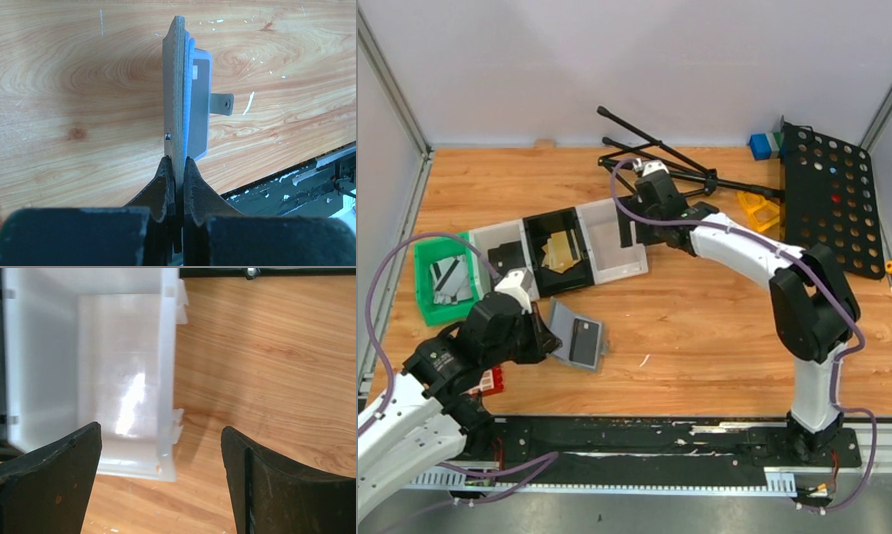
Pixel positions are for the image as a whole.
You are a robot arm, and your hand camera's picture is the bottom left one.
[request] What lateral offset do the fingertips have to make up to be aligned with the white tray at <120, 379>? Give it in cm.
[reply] left 4.3 cm
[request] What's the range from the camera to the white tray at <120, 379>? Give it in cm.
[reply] roughly 23.6 cm
